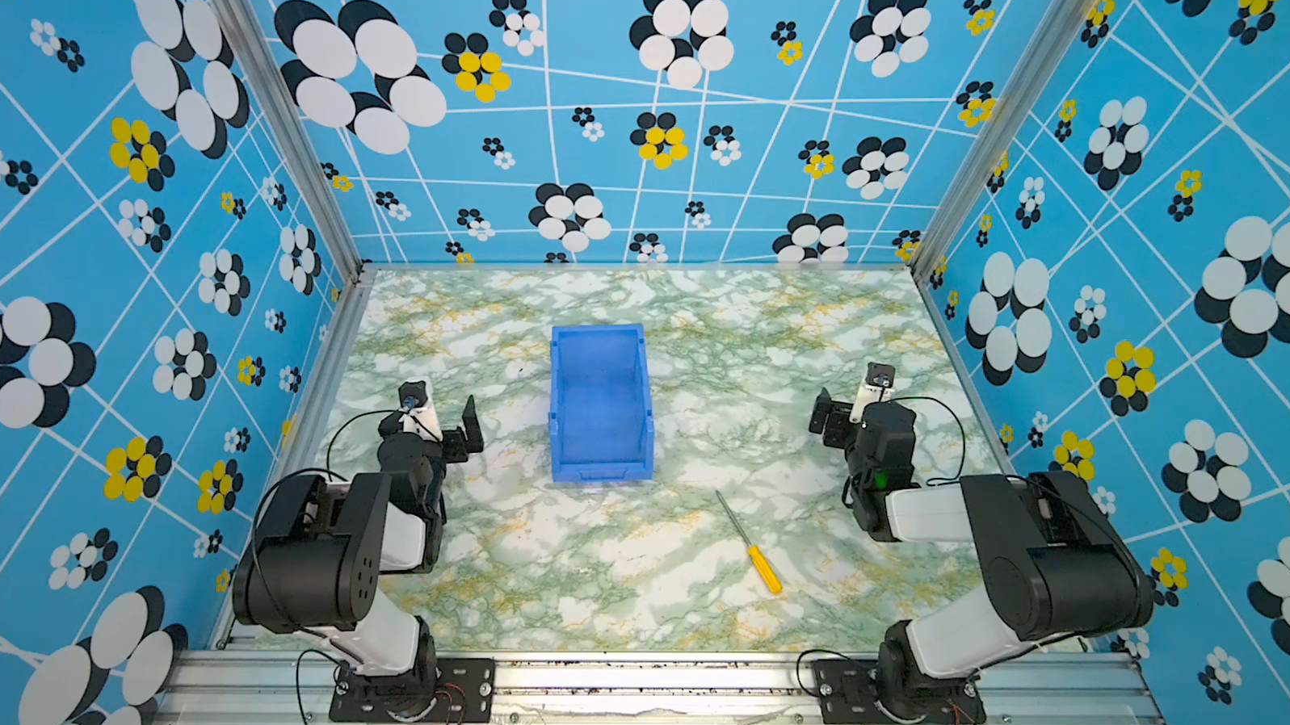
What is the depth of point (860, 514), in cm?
73.0
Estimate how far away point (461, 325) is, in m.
1.132
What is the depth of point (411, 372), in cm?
106.9
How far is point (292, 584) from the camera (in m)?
0.453
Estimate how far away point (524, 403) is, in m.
1.028
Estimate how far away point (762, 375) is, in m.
1.062
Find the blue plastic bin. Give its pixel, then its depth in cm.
(599, 398), 102.7 cm
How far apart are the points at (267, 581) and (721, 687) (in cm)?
58.4
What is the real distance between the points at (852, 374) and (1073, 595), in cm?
62.5
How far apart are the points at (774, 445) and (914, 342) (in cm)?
36.4
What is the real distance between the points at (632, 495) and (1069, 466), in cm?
64.5
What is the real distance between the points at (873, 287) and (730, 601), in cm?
68.6
